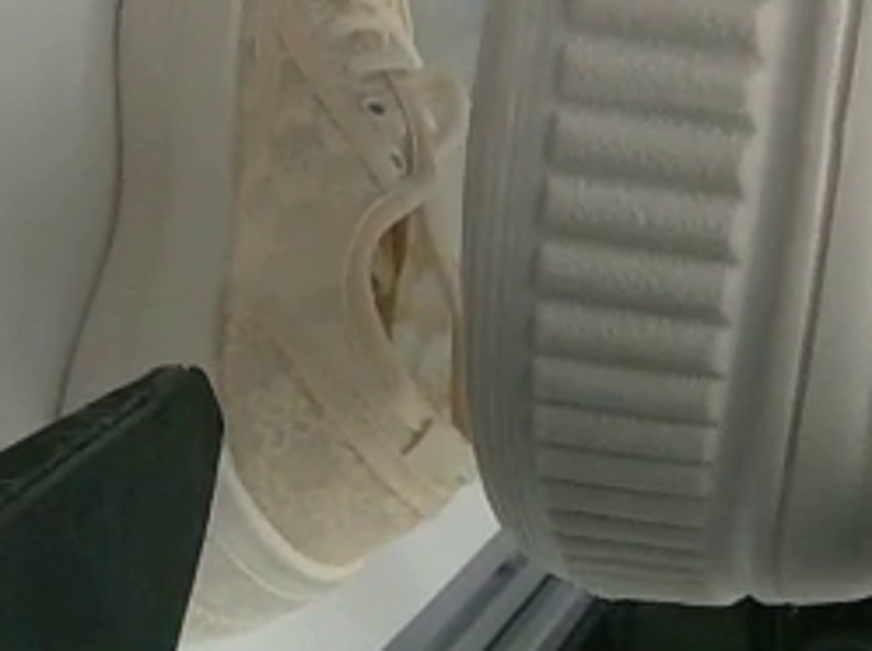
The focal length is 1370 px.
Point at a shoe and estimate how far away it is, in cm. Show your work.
Pixel: (288, 131)
Edge pixels: (110, 243), (432, 237)
Size in the image = √((432 − 110)² + (243 − 237)²) = 322 px
True size ≈ 8.5 cm
Distance from the camera = focal length × true size / size in the image = 1370 × 8.5 / 322 = 36.2 cm
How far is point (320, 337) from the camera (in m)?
0.317
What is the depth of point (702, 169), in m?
0.126
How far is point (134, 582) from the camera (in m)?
0.127
